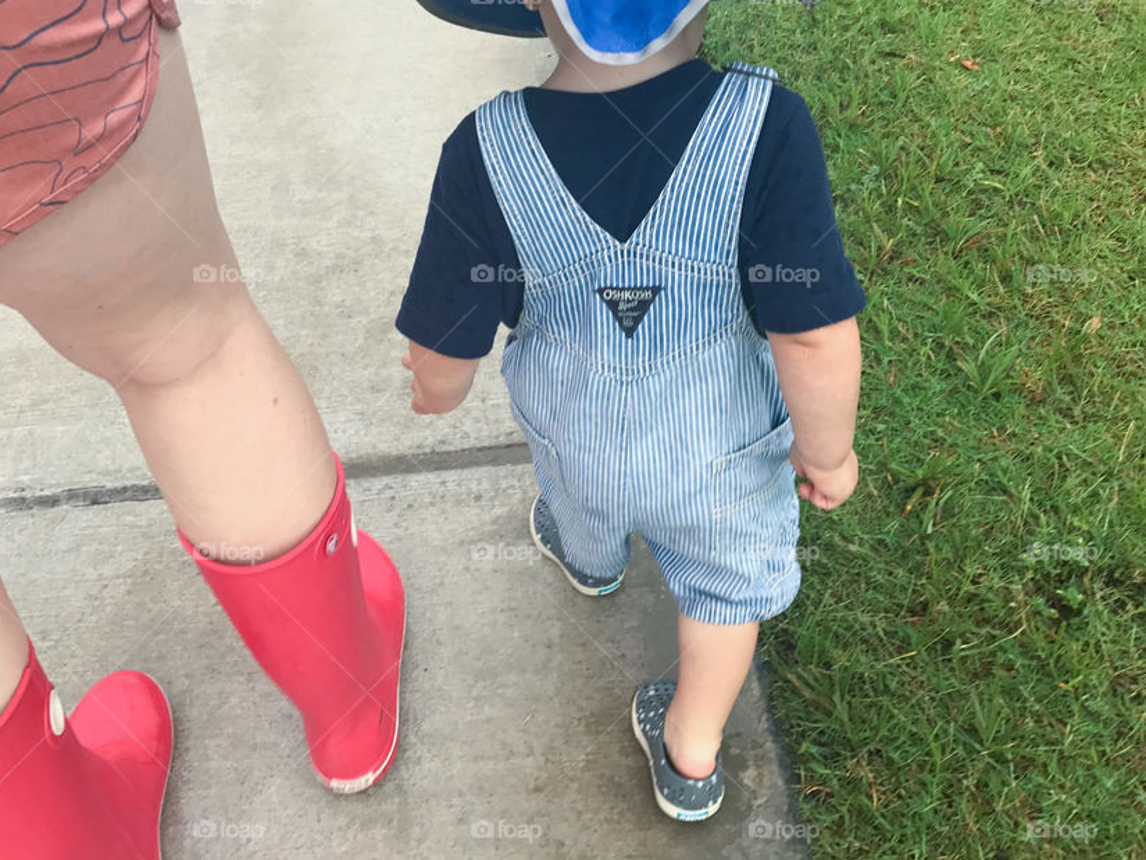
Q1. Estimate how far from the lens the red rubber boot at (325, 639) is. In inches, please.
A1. 38.8 in

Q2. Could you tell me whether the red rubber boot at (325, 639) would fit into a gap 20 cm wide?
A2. yes

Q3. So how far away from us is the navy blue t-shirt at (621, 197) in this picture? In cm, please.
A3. 79.6 cm

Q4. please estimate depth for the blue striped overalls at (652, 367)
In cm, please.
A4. 85.7 cm

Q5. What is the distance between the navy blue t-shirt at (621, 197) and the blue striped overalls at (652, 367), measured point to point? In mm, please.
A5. 121 mm

